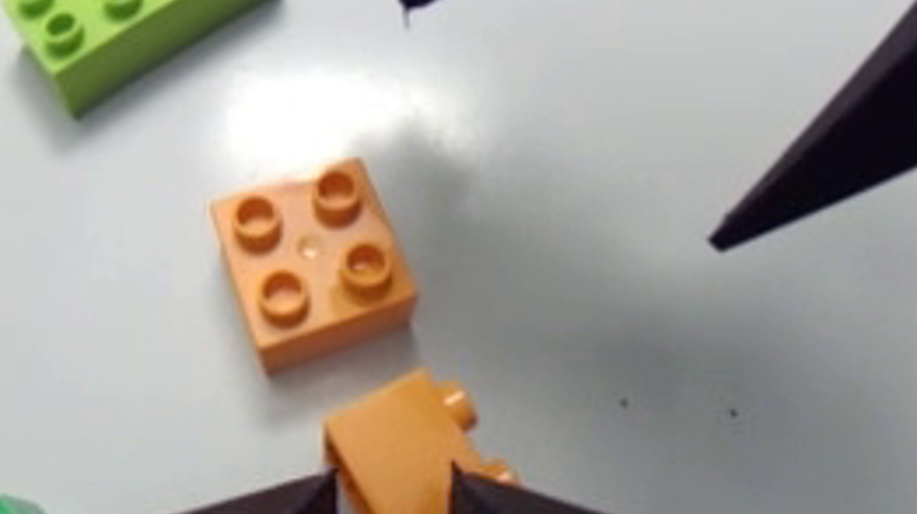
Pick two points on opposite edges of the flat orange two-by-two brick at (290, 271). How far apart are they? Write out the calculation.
Real span ≈ 3.1 cm
Endpoints: (231, 291), (394, 237)
Span in the image = √((394 - 231)² + (291 - 237)²) = 172 px
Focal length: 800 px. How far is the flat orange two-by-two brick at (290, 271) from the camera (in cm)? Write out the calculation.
Distance from the camera = focal length · real span / span in the image = 800 · 3.1 / 172 = 14.4 cm
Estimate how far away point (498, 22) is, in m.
0.193
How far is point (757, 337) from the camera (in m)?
0.168
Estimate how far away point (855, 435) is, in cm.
16.1
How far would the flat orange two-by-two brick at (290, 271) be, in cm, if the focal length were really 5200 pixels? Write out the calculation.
Distance from the camera = focal length · real span / span in the image = 5200 · 3.1 / 172 = 93.7 cm
